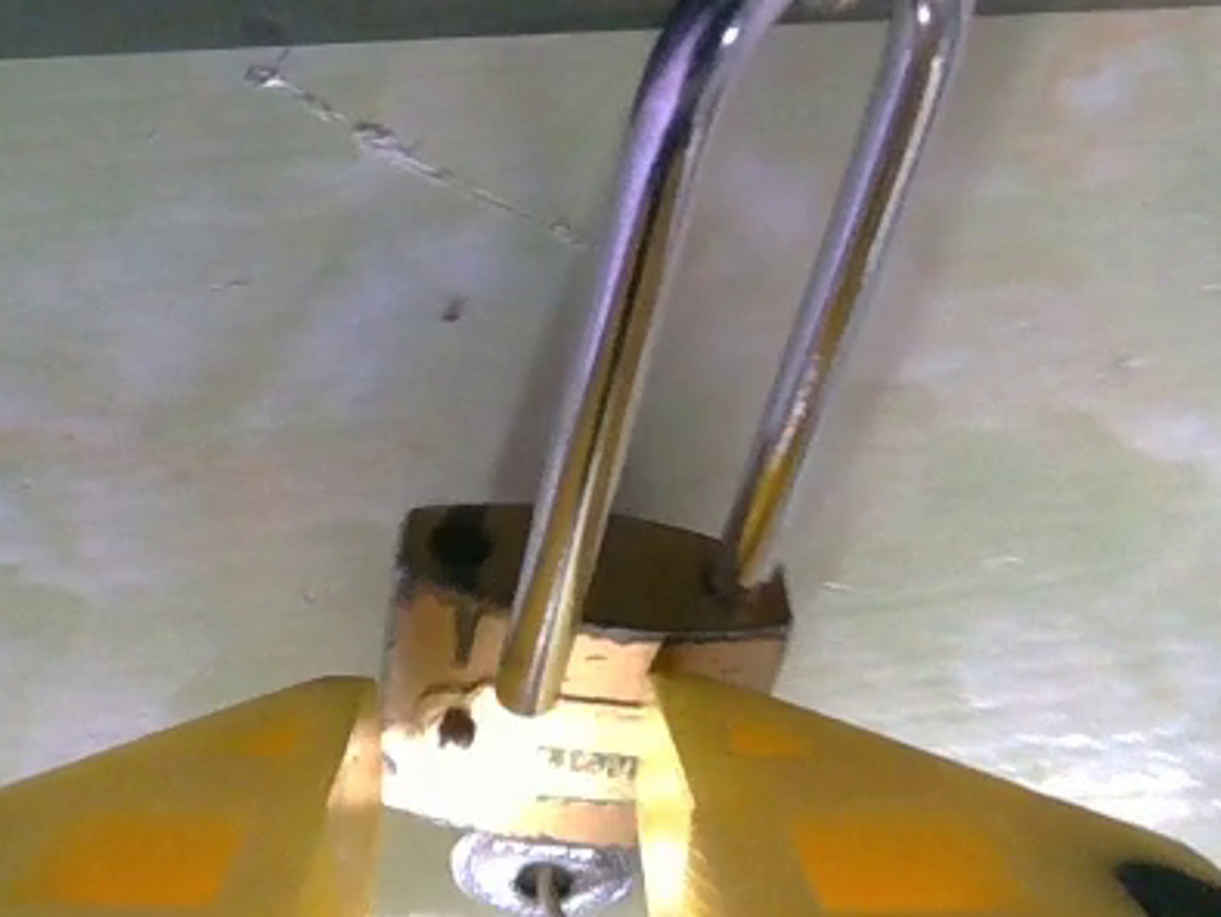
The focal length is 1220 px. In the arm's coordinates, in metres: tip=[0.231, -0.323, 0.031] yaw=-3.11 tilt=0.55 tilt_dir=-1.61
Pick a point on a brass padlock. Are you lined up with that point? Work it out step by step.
Brass padlock: at (574, 611)
Going straight down, the gripper lands at: (509, 664)
Offset right in the picture ≈ 0.003 m
Offset up in the picture ≈ 0.007 m
Picture right, in the arm's axes = (cos(yaw), sin(yaw)) = (cos(-3.11), sin(-3.11)) = (-1.000, -0.032)
Picture up, in the arm's axes = (-sin(yaw), cos(yaw)) = (0.032, -1.000)
Move = offset right * picture right + offset up * picture up = 0.003 * (-1.000, -0.032) + 0.007 * (0.032, -1.000) = (-0.003, -0.007) m
Goal = tip + move = (0.231, -0.323) + (-0.003, -0.007) = (0.228, -0.330) m
Length of the move = sqrt((-0.003)^2 + (-0.007)^2) = 0.008 m
Lined up (within 0.02 m)? 0.008 < 0.02, so yes
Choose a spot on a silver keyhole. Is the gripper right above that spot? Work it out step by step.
Silver keyhole: at (559, 890)
Going straight down, the gripper lands at: (509, 664)
Offset right in the picture ≈ 0.005 m
Offset up in the picture ≈ -0.024 m
Picture right, in the arm's axes = (cos(yaw), sin(yaw)) = (cos(-3.11), sin(-3.11)) = (-1.000, -0.032)
Picture up, in the arm's axes = (-sin(yaw), cos(yaw)) = (0.032, -1.000)
Move = offset right * picture right + offset up * picture up = 0.005 * (-1.000, -0.032) + (-0.024) * (0.032, -1.000) = (-0.006, 0.024) m
Goal = tip + move = (0.231, -0.323) + (-0.006, 0.024) = (0.225, -0.299) m
Length of the move = sqrt((-0.006)^2 + 0.024^2) = 0.025 m
Lined up (within 0.02 m)? 0.025 >= 0.02, so no
